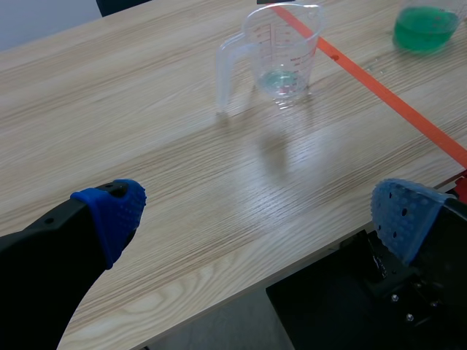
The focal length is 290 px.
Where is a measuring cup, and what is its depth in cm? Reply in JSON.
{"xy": [281, 55], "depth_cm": 31.3}
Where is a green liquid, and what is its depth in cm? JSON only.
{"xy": [424, 28], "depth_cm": 37.6}
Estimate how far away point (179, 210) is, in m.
0.308
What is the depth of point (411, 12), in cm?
37.3
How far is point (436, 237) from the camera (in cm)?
7.7
